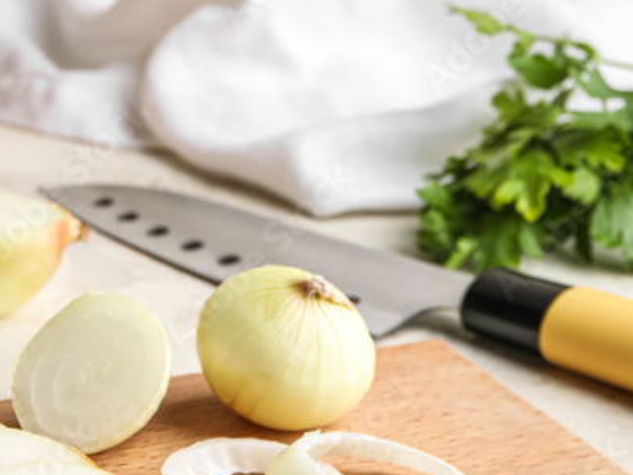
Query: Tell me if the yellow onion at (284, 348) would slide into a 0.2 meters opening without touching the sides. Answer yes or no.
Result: Yes
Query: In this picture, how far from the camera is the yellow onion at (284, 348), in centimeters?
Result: 71.8 centimeters
